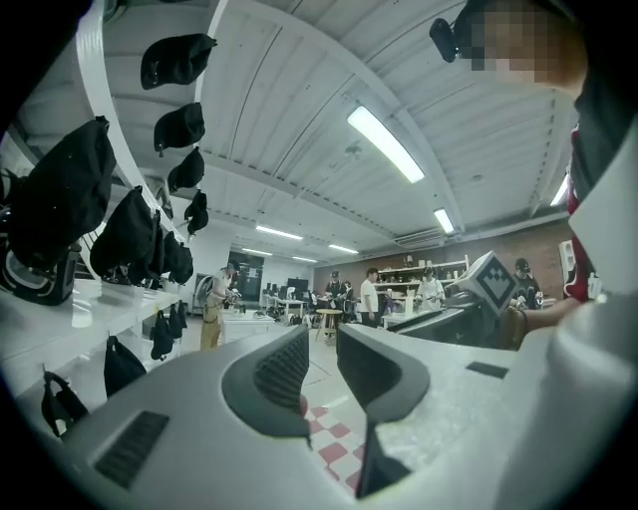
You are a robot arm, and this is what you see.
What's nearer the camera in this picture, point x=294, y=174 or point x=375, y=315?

point x=294, y=174

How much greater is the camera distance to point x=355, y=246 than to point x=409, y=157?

3.65 m

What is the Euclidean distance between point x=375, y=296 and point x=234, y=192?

3.40 m

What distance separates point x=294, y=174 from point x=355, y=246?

3.32 m

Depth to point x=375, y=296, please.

2.70 m

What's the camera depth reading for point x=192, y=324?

2.71 m

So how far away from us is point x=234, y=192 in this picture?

2.63 m

